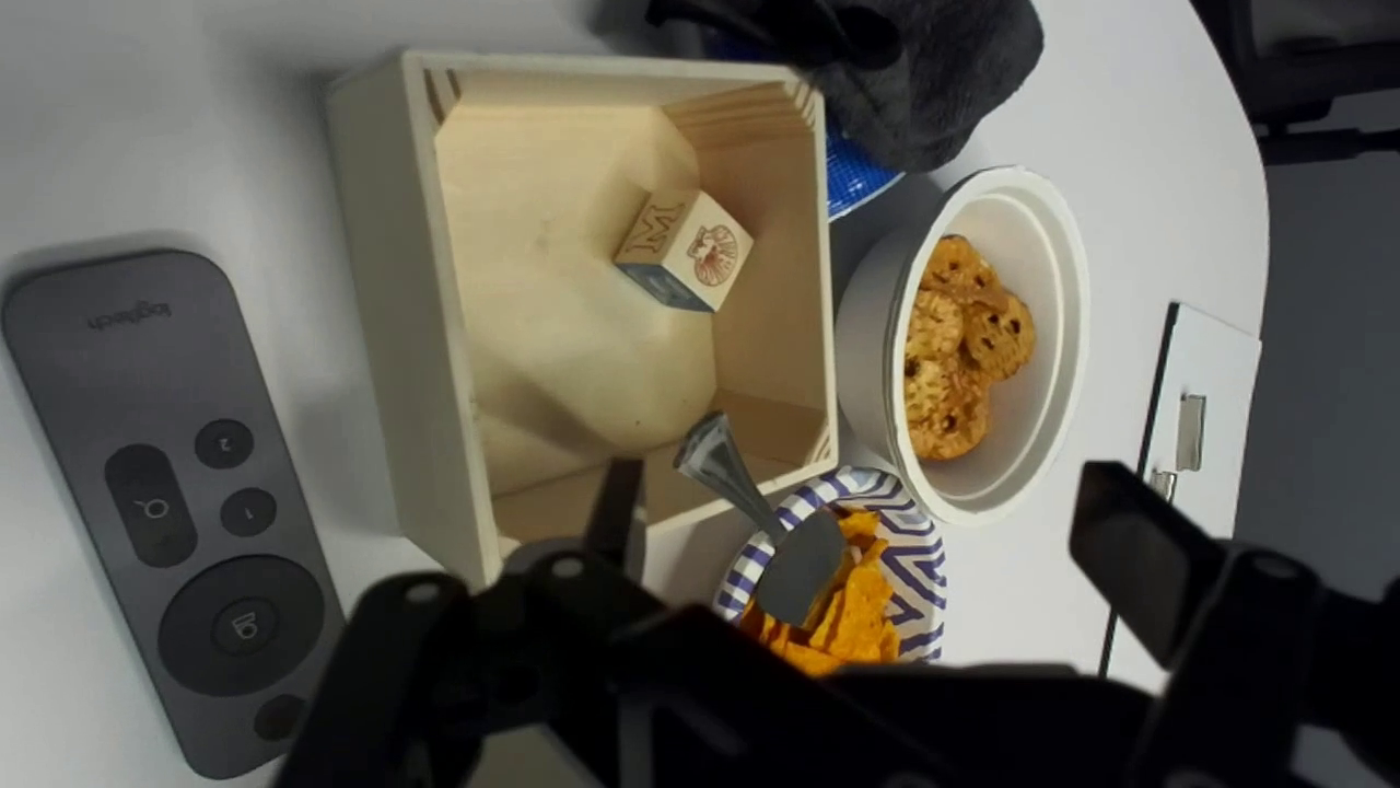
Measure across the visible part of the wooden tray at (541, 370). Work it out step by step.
Actual size ≈ 14.3 cm
Opposite edges: (364, 330), (827, 254)
Size in pixels = sqrt((827 - 364)^2 + (330 - 254)^2) = 469 px
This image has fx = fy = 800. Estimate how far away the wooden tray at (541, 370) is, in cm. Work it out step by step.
Distance = focal length * actual size / size in pixels = 800 * 14.3 / 469 = 24.4 cm
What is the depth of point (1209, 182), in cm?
60.0
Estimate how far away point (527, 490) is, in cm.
26.8
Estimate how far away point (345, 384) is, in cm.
23.1
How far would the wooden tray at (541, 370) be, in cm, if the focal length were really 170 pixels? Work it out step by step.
Distance = focal length * actual size / size in pixels = 170 * 14.3 / 469 = 5.2 cm
